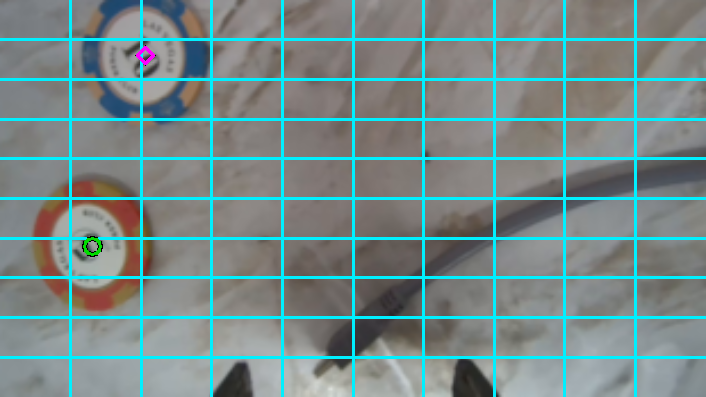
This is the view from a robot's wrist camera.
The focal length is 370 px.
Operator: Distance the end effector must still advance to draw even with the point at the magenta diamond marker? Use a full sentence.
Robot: The fingertips would draw even with the point at the magenta diamond marker after a forward move of 5.9 centimeters.
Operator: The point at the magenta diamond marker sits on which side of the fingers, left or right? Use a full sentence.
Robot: Relative to the end effector, the point at the magenta diamond marker falls on the left.
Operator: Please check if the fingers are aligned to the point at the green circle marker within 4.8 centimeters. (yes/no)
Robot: no
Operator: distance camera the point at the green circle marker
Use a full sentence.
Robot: The point at the green circle marker lies at roughly 12.3 centimeters from the camera.
